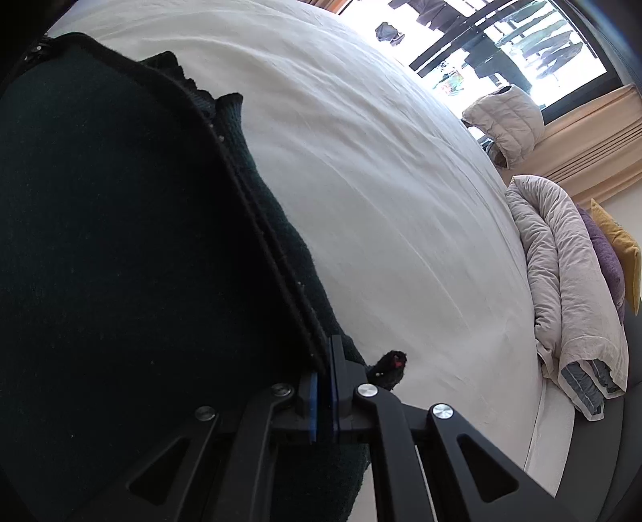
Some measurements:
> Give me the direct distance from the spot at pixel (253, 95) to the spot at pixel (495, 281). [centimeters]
43.0 cm
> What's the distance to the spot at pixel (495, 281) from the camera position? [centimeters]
34.3 cm
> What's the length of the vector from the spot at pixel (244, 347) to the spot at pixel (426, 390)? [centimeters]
14.7 cm
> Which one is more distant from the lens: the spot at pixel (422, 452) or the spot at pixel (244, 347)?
the spot at pixel (244, 347)
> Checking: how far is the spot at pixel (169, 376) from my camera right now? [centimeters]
9.0 cm
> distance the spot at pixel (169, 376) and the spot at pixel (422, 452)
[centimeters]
10.7 cm
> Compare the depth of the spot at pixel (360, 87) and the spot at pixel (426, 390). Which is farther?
the spot at pixel (360, 87)
